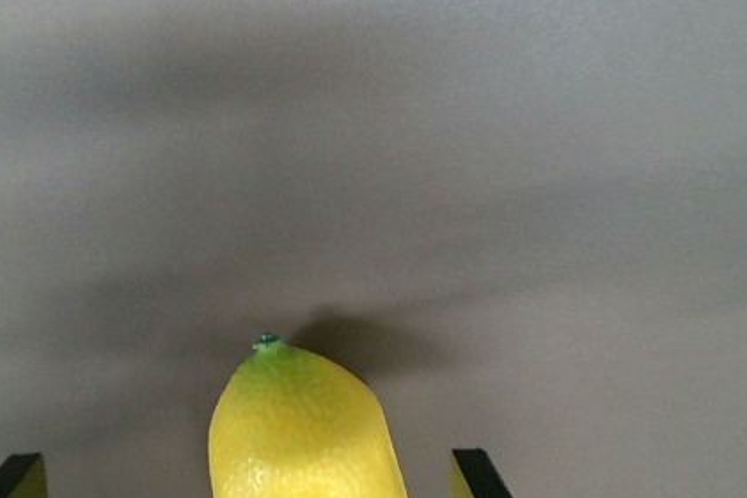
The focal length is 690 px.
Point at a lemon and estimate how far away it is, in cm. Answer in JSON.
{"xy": [309, 482], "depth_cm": 19.8}
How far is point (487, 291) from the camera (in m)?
0.231
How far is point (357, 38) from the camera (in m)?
0.210
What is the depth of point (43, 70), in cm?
22.2
